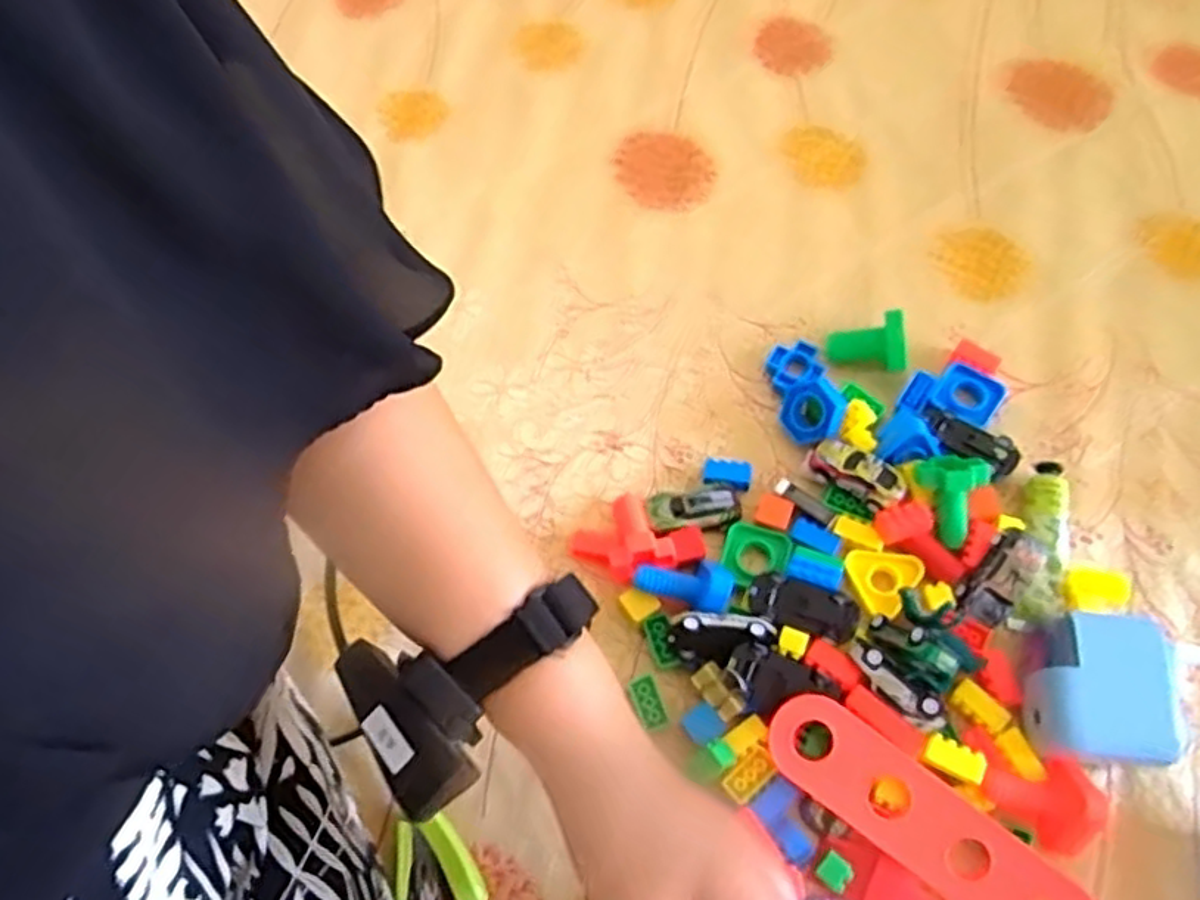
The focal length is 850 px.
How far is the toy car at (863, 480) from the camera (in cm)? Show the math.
Endpoints: (814, 447), (901, 499)
True size ≈ 6.7 cm
Size in the image = sqrt((901 - 814)^2 + (499 - 447)^2) = 101 px
Distance = focal length * true size / size in the image = 850 * 6.7 / 101 = 56.4 cm
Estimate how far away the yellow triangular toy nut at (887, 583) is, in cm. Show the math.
Endpoints: (844, 570), (924, 570)
True size ≈ 5.1 cm
Size in the image = 924 - 844 = 80 px
Distance = focal length * true size / size in the image = 850 * 5.1 / 80 = 54.2 cm
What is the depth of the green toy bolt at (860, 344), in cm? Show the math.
Endpoints: (823, 346), (907, 345)
True size ≈ 6.0 cm
Size in the image = sqrt((907 - 823)^2 + (346 - 345)^2) = 84 px
Distance = focal length * true size / size in the image = 850 * 6.0 / 84 = 60.7 cm
